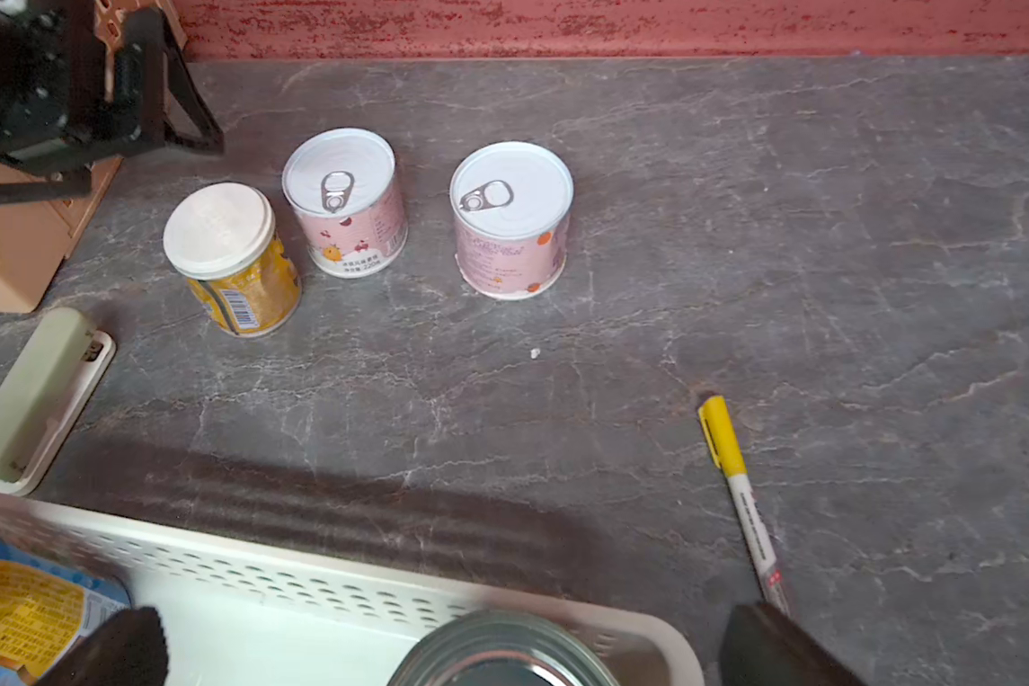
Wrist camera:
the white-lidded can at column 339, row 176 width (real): 6.8 centimeters
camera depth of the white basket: 30.6 centimeters
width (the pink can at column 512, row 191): 6.7 centimeters
